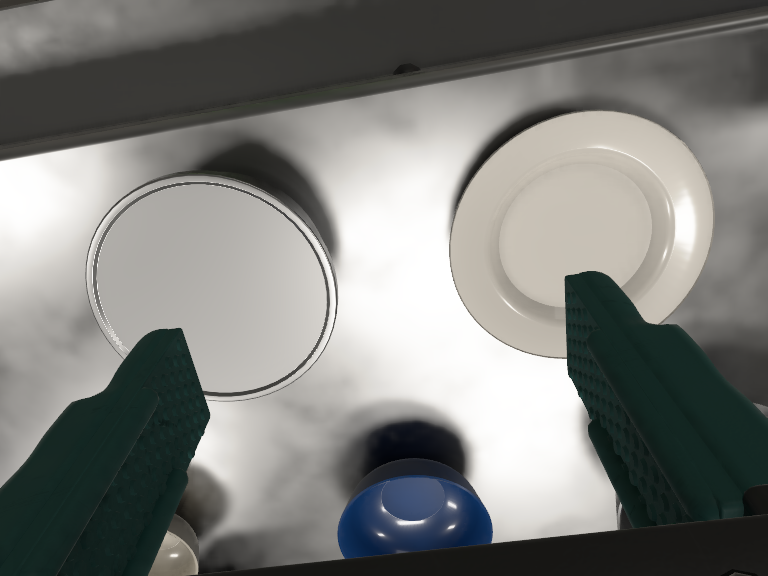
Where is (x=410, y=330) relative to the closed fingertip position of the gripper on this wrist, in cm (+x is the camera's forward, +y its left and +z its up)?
(30.4, -2.2, -1.7)

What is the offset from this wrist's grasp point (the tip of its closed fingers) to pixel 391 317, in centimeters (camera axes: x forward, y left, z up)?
(30.0, -0.7, -0.7)

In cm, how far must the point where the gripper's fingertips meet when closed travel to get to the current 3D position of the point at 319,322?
25.1

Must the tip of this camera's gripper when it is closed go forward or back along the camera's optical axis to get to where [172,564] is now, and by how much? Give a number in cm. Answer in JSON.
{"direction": "forward", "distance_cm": 38.7}

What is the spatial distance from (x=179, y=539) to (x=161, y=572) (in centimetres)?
7.6

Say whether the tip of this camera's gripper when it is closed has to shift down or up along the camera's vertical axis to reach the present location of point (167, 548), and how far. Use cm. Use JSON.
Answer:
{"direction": "down", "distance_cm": 22.1}

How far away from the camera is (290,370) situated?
0.415 meters

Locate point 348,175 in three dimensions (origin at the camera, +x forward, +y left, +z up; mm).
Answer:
(409, 24, 77)

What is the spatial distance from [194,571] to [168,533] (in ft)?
0.166

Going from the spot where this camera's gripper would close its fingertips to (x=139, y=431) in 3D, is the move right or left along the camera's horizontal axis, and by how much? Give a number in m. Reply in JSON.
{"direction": "left", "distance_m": 0.046}

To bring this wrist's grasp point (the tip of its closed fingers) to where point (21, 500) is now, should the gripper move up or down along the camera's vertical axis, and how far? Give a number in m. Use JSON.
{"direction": "down", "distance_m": 0.019}

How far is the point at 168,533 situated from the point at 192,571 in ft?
0.183

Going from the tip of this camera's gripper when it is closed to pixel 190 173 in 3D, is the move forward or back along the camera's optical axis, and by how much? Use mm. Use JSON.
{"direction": "forward", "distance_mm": 206}

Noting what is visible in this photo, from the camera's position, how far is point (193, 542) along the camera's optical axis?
1.662 ft

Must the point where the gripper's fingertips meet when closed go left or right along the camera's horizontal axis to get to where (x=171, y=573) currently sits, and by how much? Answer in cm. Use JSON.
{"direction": "left", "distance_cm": 19.0}

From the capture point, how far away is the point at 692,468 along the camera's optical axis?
0.082 m

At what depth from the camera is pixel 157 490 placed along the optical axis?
126 millimetres

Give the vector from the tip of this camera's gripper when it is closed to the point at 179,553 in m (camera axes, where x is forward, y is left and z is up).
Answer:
(0.387, 0.183, -0.225)

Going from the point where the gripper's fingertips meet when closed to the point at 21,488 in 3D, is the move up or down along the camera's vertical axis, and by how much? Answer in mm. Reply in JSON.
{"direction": "down", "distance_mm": 18}

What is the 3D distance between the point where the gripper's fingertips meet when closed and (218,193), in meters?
0.245
